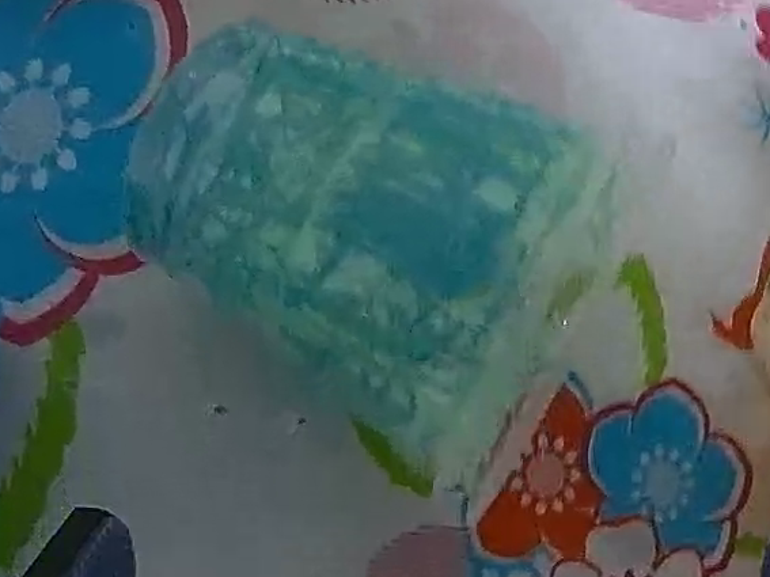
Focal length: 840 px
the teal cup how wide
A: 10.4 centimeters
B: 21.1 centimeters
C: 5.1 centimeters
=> C
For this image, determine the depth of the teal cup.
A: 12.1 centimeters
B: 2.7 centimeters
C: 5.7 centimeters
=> A
